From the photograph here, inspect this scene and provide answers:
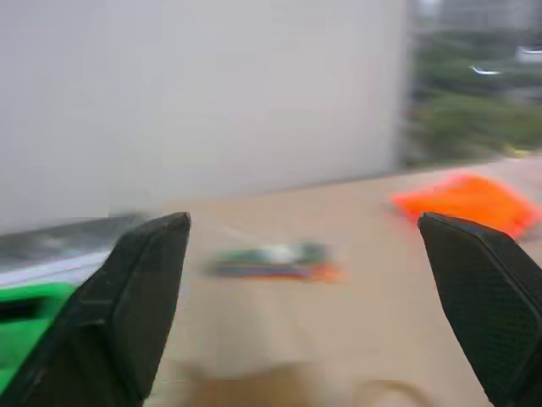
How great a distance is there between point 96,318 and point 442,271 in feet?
0.27

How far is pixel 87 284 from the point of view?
6.3cm

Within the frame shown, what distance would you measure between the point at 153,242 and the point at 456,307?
74 millimetres

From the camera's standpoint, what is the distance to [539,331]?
0.185 feet

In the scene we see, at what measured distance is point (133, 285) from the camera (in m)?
0.06

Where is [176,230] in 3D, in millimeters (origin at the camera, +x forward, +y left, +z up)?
(89, 25, -7)

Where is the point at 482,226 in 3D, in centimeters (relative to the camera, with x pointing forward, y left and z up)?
(7.9, -5.1, -0.5)

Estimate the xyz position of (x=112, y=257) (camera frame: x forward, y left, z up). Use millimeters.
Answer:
(69, 33, -11)

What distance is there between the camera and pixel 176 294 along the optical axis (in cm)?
8.9

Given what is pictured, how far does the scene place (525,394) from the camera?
6.2cm

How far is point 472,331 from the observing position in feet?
0.24

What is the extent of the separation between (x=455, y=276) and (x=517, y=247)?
0.02 m

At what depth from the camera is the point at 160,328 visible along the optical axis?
0.07m

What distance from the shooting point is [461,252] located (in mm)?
79

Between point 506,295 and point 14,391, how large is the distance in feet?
0.28

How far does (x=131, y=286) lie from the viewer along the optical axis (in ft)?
0.20
